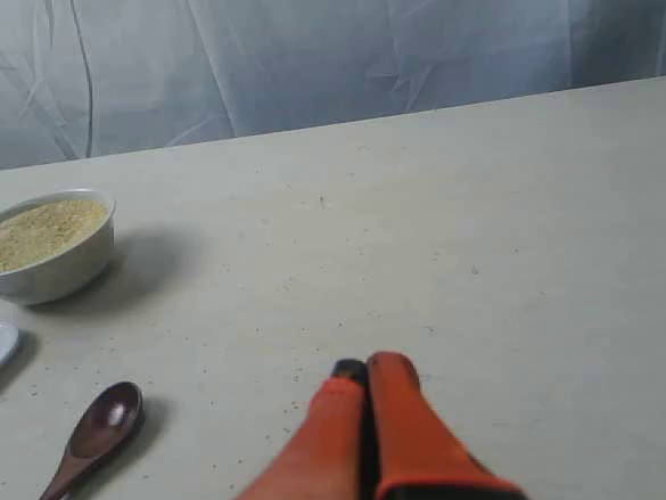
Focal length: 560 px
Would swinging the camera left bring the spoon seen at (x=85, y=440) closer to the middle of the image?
yes
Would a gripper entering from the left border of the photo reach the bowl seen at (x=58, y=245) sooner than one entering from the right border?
yes
